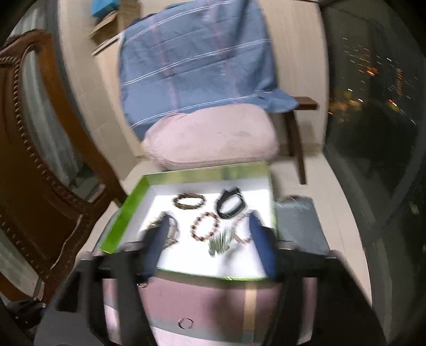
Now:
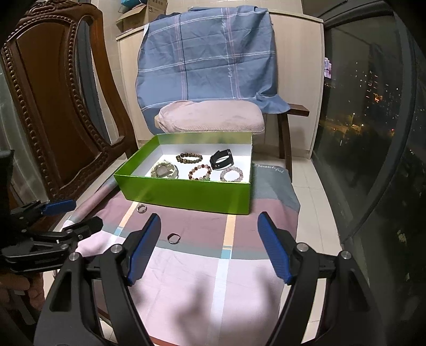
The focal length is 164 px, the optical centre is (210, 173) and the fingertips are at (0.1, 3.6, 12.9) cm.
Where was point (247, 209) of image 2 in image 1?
[270, 284]
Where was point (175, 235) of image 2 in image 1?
[187, 319]
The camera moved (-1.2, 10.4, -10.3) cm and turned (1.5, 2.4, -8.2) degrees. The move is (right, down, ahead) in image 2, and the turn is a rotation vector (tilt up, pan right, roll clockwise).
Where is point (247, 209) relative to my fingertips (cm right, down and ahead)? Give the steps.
In image 1: (270, 284)
Lens distortion: too large to triangulate
Depth by eye ≈ 27.0 cm
Right of the camera ≈ 6.3 cm
Down from the camera ≈ 6.2 cm
Offset = (right, down, depth) - fingertips = (6.3, 6.2, 27.0) - (0.1, 3.6, 12.9) = (6.2, 2.6, 14.1) cm
Between the fingers? no
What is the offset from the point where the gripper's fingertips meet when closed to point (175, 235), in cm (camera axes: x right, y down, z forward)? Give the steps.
In image 1: (187, 319)
Lens distortion: too large to triangulate
Depth by eye ≈ 26.0 cm
Right of the camera ≈ -5.9 cm
Down from the camera ≈ 10.5 cm
Offset = (right, down, depth) - fingertips = (-5.9, 10.5, 26.0) - (0.1, 3.6, 12.9) = (-6.0, 6.9, 13.1) cm
Between the fingers? no
